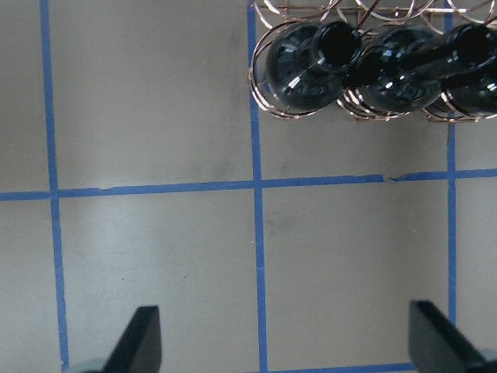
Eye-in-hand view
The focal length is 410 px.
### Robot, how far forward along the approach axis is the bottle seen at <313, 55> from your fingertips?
9.2 centimeters.

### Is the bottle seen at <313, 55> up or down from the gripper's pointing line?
Up.

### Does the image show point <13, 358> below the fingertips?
Yes.

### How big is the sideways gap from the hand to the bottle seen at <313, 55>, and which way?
2.4 centimeters right.

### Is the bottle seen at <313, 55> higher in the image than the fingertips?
Yes.

